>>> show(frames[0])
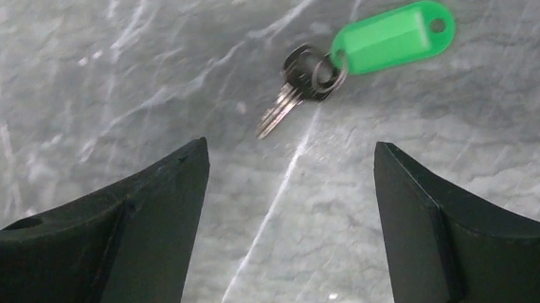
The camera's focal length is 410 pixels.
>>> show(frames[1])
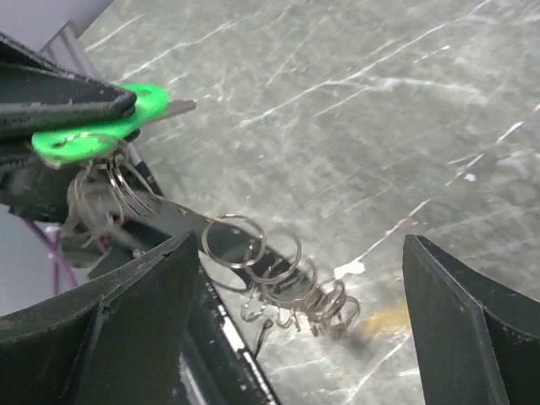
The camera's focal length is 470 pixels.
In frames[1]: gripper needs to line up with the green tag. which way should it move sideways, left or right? left
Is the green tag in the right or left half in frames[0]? right
